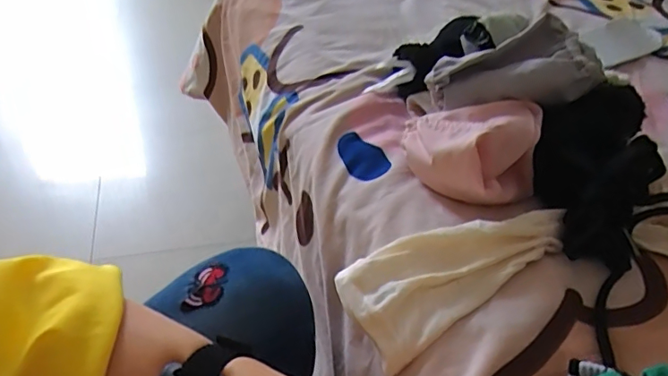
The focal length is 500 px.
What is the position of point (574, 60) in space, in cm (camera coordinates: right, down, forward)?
(19.3, -10.3, 40.2)

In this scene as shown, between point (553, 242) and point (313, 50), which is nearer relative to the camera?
point (553, 242)

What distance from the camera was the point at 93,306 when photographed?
27.6cm

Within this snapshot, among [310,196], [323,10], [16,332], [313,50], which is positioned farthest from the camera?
[323,10]

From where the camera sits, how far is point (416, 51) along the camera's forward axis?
0.507 meters

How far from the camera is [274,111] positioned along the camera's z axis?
1.846ft

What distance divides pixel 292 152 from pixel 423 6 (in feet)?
1.074

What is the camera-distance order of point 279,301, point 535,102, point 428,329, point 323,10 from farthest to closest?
point 323,10 > point 535,102 > point 279,301 > point 428,329

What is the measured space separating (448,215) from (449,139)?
0.059 metres

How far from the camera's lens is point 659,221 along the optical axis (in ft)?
1.288

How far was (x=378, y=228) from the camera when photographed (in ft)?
1.270

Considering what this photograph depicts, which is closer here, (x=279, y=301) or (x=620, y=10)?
(x=279, y=301)

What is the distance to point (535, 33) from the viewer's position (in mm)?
430

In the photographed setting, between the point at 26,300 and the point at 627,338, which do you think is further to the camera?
the point at 627,338

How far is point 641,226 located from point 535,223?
87 mm

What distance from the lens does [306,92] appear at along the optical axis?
53.4 centimetres

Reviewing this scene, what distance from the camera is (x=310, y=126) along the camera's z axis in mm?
498

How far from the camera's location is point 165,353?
0.271 m

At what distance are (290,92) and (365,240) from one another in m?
0.234

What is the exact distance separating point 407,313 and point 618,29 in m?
0.522

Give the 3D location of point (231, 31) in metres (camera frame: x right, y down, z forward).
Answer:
(-0.149, -0.227, 0.728)

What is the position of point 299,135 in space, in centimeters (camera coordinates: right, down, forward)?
(-3.5, -5.3, 50.6)

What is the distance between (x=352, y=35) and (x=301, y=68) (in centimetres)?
9.9
